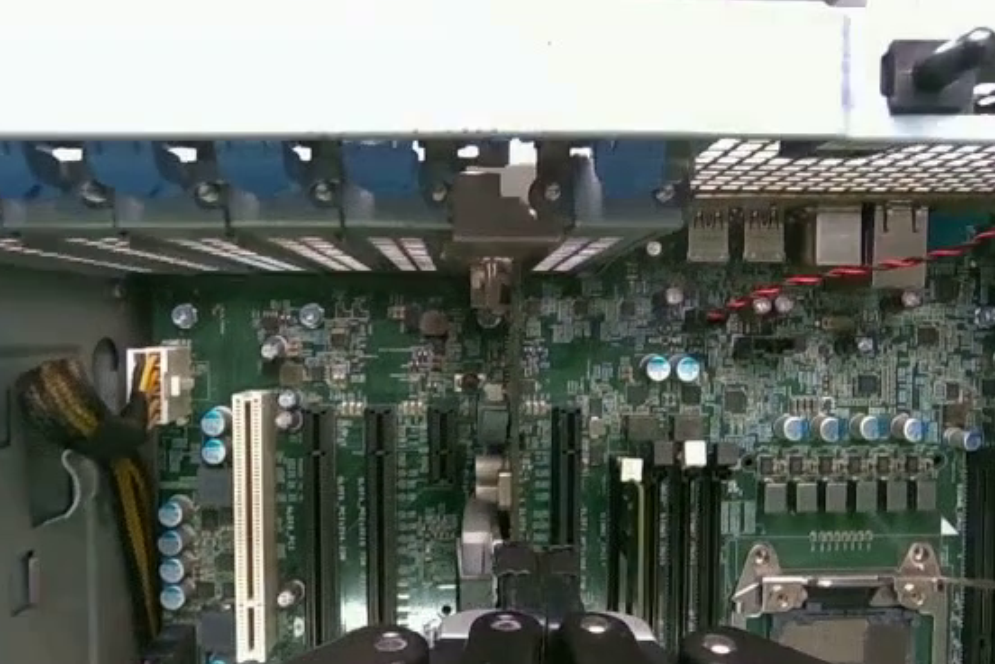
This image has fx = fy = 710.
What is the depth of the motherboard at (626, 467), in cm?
24.2
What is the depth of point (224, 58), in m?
0.085
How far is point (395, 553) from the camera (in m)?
0.236
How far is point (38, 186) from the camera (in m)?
0.118
